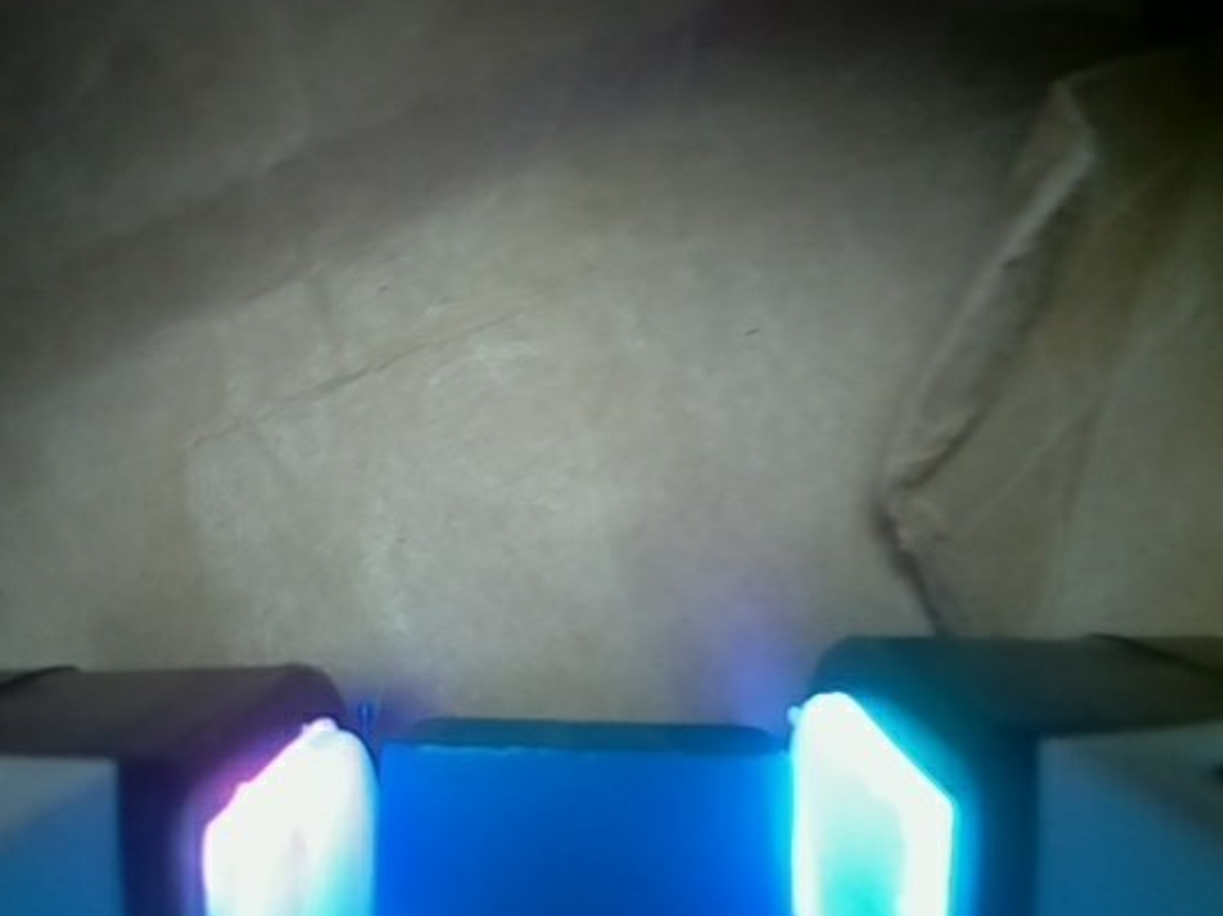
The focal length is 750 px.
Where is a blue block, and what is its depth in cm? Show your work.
Pixel: (597, 853)
Opposite edges: (380, 851), (790, 851)
Size in the image = 790 - 380 = 410 px
Actual size ≈ 3.0 cm
Distance = focal length * actual size / size in the image = 750 * 3.0 / 410 = 5.5 cm
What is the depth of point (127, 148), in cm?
7.0
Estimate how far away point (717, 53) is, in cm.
7.1
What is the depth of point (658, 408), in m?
0.071
